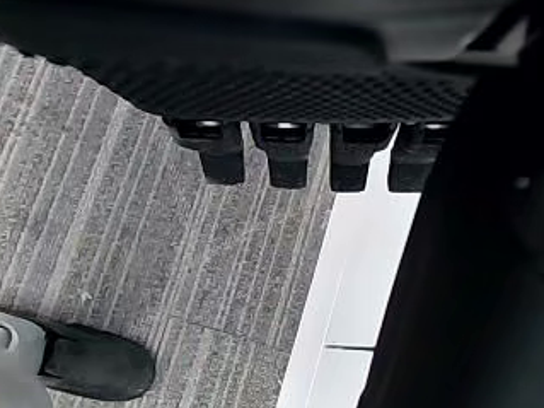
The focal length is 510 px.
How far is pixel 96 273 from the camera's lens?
1.882 feet

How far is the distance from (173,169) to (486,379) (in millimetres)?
593

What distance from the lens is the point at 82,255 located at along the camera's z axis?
0.575 meters

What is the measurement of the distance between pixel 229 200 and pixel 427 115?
56.3cm

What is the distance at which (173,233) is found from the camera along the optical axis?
60.6 cm

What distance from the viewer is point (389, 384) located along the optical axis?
5.7cm

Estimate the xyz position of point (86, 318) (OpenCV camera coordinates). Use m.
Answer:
(-0.199, 0.123, 0.562)

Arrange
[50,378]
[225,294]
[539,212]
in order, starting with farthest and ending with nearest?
1. [225,294]
2. [50,378]
3. [539,212]

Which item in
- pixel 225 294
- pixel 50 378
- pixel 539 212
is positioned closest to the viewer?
pixel 539 212

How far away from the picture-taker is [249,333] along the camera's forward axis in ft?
1.985

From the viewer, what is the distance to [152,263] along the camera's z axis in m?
0.592

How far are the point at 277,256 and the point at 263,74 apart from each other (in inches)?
22.46

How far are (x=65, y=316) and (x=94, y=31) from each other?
0.557 m

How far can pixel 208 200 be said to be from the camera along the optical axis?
62.5 centimetres

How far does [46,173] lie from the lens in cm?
58.3

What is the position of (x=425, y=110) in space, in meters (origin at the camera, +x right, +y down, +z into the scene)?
(0.021, -0.013, 0.072)

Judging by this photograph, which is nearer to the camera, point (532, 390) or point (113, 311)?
point (532, 390)

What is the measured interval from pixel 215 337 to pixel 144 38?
566 millimetres

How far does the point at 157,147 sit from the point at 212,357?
252mm

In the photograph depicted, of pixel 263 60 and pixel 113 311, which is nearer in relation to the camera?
pixel 263 60

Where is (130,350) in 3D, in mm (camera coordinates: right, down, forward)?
(-151, 157, 551)

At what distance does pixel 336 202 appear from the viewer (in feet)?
2.185

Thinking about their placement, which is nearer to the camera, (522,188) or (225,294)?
(522,188)
